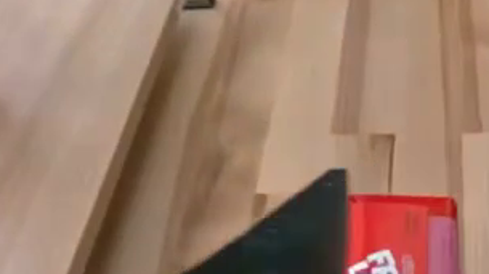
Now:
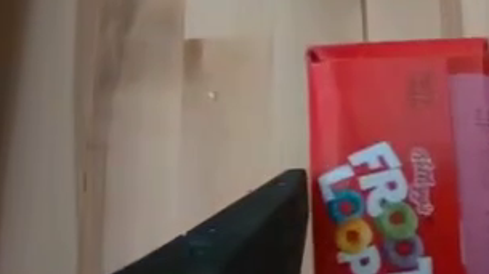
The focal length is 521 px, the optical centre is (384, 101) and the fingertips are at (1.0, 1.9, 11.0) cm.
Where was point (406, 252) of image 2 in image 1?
out of view
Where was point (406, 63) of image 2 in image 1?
[405, 207]
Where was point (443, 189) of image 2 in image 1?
out of view
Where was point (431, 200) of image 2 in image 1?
out of view
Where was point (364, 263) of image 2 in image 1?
out of view
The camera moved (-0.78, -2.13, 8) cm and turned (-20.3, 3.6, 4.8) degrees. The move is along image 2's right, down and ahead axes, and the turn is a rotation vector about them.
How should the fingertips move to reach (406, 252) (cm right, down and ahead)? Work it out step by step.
Same point in image 1: out of view, so can't triangulate
Depth by eye ~ 9.5 cm
Right of the camera = (x - centre x) * depth / focal length = (406 - 384) * 9.5 / 521 = 0.4 cm
Down from the camera = (y - centre y) * depth / focal length = (252 - 101) * 9.5 / 521 = 2.8 cm
Offset = (right, down, depth) - fingertips = (0.4, 2.8, 9.5) - (1.0, 1.9, 11.0) = (-0.6, 0.9, -1.5) cm
Between the fingers? yes
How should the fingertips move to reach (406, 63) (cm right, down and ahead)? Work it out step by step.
Same point in image 1: (405, 207)
Lens distortion: small
With the camera's turn undone = (405, 207) rotated by (20.3, -3.6, -4.8) degrees = (373, 20)
Shift in y = 20 - 63 = -43 px
Pixels from centre = 20 - 101 = -81 px
Depth = (focal length * move down - pixels from centre * move ahead) / shift = (521 * (-2.13) - (-81) * 8) / (-43) = (-1109.73 - (-648)) / (-43) = -461.73 / (-43) = 10.7 cm
Right of the camera = (x - centre x) * depth / focal length = (406 - 384) * 10.7 / 521 = 0.5 cm
Down from the camera = (y - centre y) * depth / focal length = (63 - 101) * 10.7 / 521 = -0.8 cm
Offset = (right, down, depth) - fingertips = (0.5, -0.8, 10.7) - (1.0, 1.9, 11.0) = (-0.5, -2.7, -0.3) cm
Between the fingers? no
